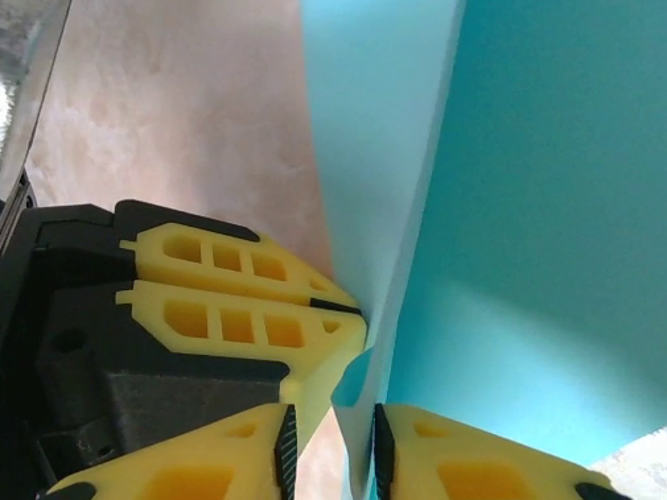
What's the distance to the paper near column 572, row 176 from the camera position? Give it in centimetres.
9.9
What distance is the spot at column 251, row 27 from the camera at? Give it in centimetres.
15.9
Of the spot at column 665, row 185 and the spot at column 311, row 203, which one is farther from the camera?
spot at column 311, row 203
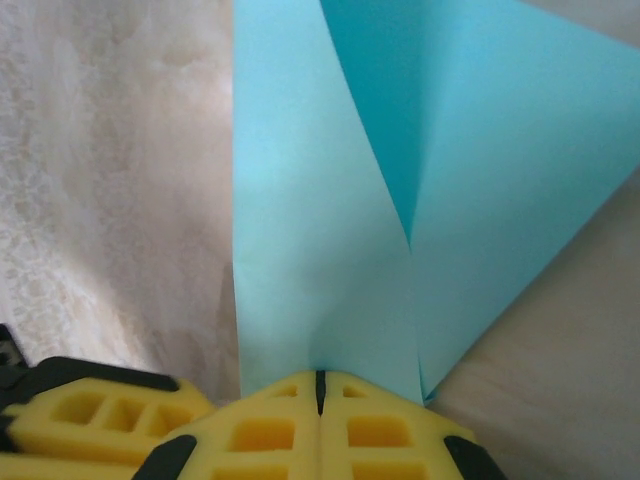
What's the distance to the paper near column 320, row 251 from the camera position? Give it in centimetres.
8.4
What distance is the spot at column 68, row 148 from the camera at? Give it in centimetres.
19.0
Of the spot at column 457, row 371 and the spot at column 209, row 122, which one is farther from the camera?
spot at column 209, row 122
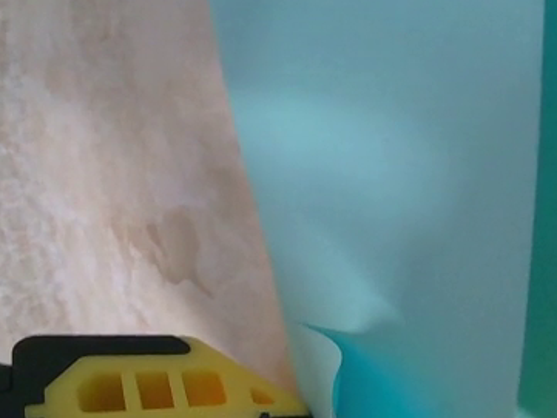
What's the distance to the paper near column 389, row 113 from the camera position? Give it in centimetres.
10.4
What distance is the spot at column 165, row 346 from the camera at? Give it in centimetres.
15.6
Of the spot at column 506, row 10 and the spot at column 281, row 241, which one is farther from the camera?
spot at column 281, row 241
